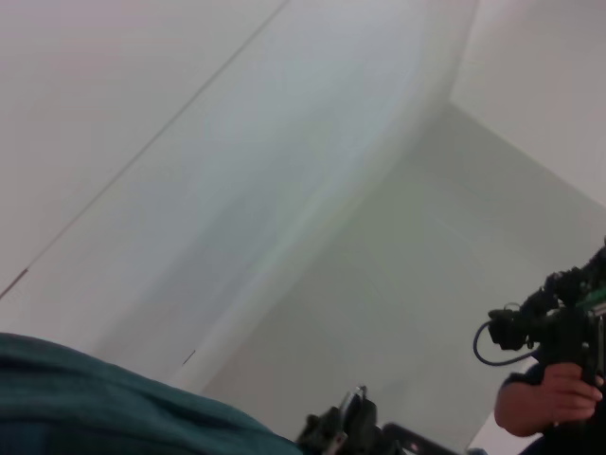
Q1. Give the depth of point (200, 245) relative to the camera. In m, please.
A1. 0.926 meters

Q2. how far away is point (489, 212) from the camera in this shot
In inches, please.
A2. 64.0 inches

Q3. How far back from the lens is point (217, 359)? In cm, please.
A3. 144.3 centimeters

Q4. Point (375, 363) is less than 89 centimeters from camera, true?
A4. No

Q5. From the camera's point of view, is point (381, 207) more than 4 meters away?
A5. No

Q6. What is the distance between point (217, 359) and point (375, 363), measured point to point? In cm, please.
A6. 42.1 centimeters

